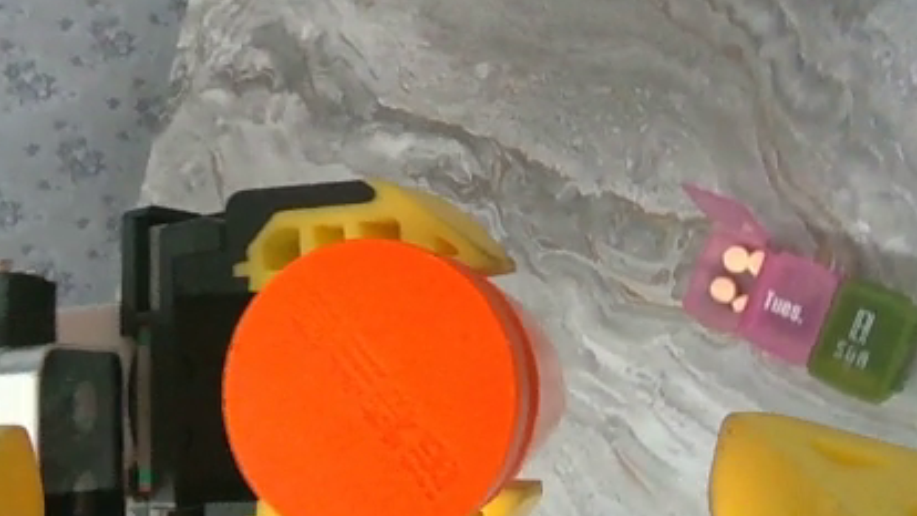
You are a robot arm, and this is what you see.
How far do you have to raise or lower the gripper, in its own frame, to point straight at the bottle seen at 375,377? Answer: Down by 2.3 centimetres
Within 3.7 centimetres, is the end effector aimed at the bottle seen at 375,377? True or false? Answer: True
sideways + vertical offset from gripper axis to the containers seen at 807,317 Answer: Right by 17.3 centimetres / down by 13.7 centimetres
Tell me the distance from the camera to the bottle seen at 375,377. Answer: 13.9 centimetres
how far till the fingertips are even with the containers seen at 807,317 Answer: 20.5 centimetres
